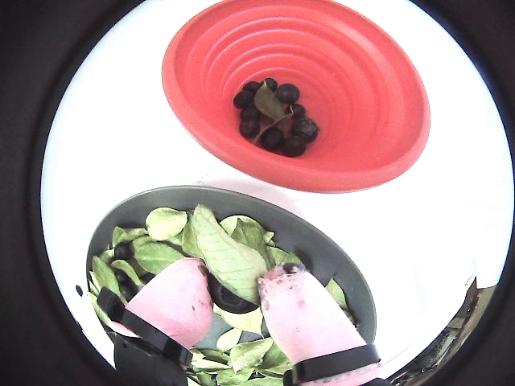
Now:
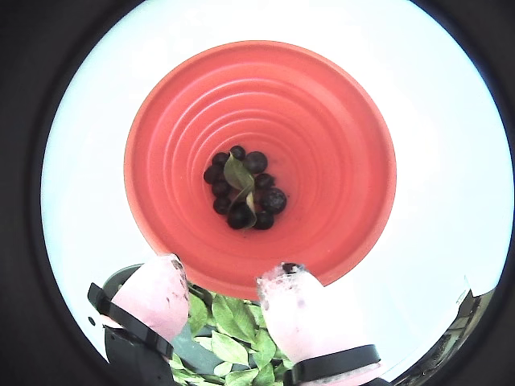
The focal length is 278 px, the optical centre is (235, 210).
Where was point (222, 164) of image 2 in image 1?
[254, 91]
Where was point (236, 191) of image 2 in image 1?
[266, 118]
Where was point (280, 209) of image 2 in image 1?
[312, 137]
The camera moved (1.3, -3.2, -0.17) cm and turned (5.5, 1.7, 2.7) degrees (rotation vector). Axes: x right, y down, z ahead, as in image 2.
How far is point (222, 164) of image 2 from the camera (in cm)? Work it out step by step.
Same point in image 1: (254, 91)
Lens distortion: small
Corrected for the turn = (254, 91) rotated by (-5.5, -1.7, -2.7) degrees = (240, 121)
Disparity in y = 121 - 164 = -43 px
Pixels from centre = 121 - 210 = -89 px
Depth = (focal length * move down - pixels from centre * move ahead) / disparity = (278 * (-3.2) - (-89) * (-0.17)) / (-43) = (-889.6 - 15.13) / (-43) = -904.73 / (-43) = 21.0 cm
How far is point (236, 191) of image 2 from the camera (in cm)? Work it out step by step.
Same point in image 1: (266, 118)
Lens distortion: small
Corrected for the turn = (266, 118) rotated by (-5.5, -1.7, -2.7) degrees = (253, 146)
Disparity in y = 146 - 191 = -45 px
Pixels from centre = 146 - 210 = -64 px
Depth = (focal length * move down - pixels from centre * move ahead) / disparity = (278 * (-3.2) - (-64) * (-0.17)) / (-45) = (-889.6 - 10.88) / (-45) = -900.48 / (-45) = 20.0 cm
